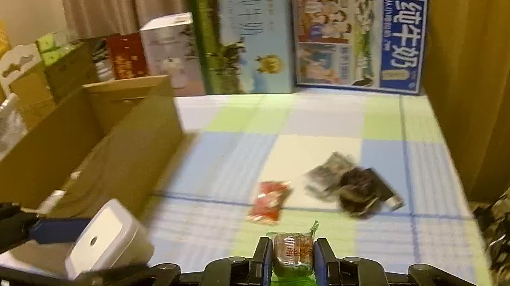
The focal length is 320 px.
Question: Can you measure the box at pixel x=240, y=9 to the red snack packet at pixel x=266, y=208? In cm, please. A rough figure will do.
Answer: 41cm

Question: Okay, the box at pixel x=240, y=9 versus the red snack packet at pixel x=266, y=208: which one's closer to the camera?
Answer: the red snack packet

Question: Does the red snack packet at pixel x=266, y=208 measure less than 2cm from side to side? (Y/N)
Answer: N

